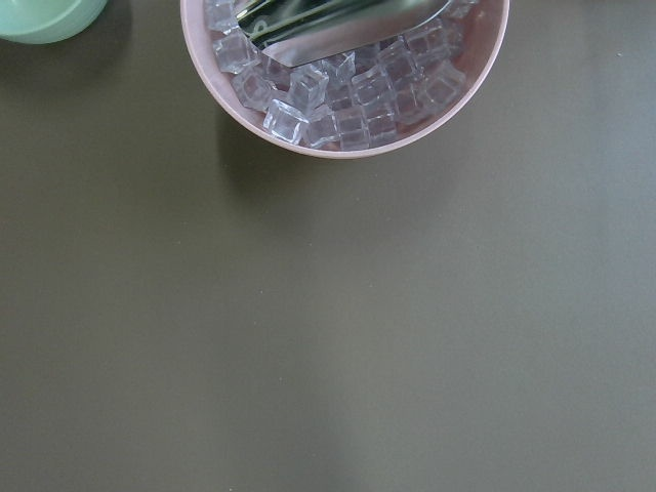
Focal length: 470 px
The spot at pixel x=253, y=277 has a depth from the camera of 37.8 centimeters.
The camera sees the spot at pixel x=292, y=446 at a depth of 37.1 centimeters.
By my estimate, the spot at pixel x=545, y=180 is 37.1 centimeters from the camera.
The camera sees the spot at pixel x=513, y=360 at a depth of 36.7 centimeters.
The spot at pixel x=499, y=434 has a depth from the camera of 36.5 centimeters.
The spot at pixel x=581, y=439 has a depth from the camera of 36.2 centimeters.
The camera is separated from the spot at pixel x=245, y=415 by 37.4 centimeters.
